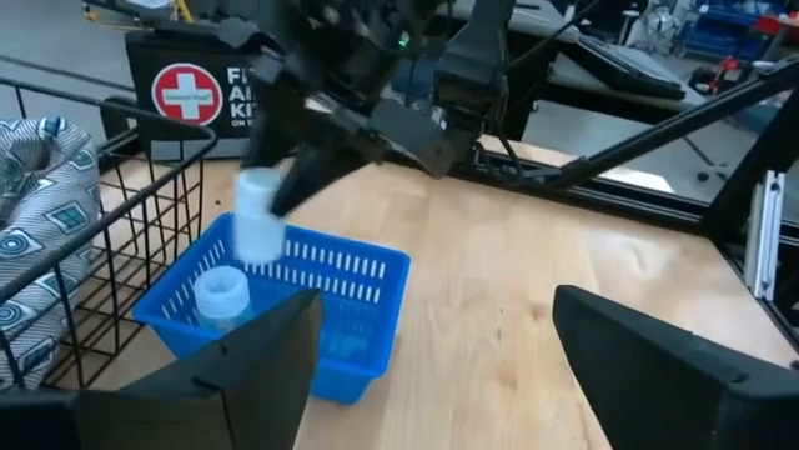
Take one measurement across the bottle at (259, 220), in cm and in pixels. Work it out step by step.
Real span ~ 6.3 cm
Edges: (259, 168), (259, 265)
Span in the image = 265 - 168 = 97 px
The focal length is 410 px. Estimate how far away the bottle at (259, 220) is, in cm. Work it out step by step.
Distance from the camera = focal length * real span / span in the image = 410 * 6.3 / 97 = 26.6 cm
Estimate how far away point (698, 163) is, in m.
2.455
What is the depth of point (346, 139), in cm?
22.2
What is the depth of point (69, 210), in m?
0.215
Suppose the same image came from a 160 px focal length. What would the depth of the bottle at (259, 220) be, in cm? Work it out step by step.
Distance from the camera = focal length * real span / span in the image = 160 * 6.3 / 97 = 10.4 cm
